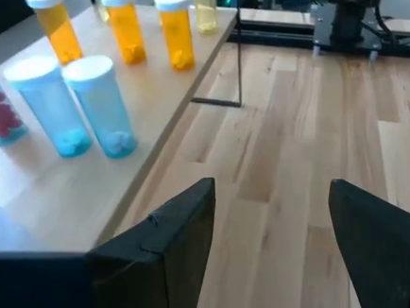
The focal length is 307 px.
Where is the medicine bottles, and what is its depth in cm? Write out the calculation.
Location: (75, 109)
Edges: (25, 60), (88, 149)
Size in the image = √((88 - 25)² + (149 - 60)²) = 109 px
Real size ≈ 6.4 cm
Depth = focal length × real size / size in the image = 307 × 6.4 / 109 = 18.0 cm
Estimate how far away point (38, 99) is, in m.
0.169
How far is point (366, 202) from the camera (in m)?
0.085
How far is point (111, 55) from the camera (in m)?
0.301
